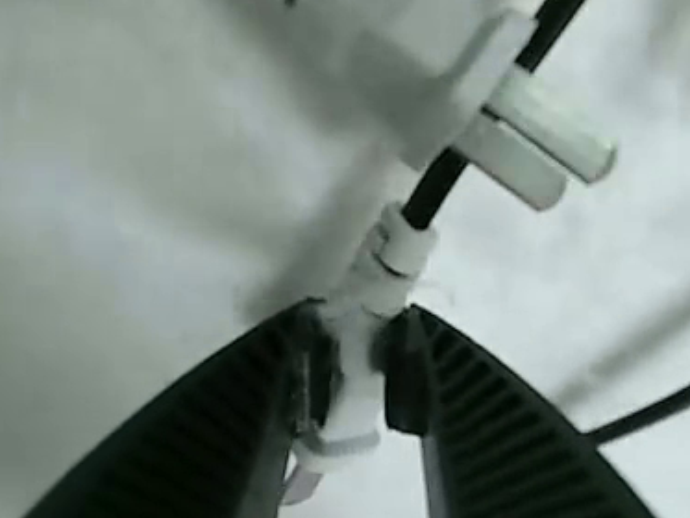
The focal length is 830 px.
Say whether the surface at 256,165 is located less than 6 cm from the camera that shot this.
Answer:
no
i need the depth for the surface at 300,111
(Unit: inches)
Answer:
4.4 in
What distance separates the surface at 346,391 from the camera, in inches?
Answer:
4.9 in
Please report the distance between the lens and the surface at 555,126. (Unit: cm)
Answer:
8.8 cm
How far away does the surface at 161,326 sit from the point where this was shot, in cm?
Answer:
13.5 cm
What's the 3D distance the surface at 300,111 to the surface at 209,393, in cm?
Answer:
3.9 cm
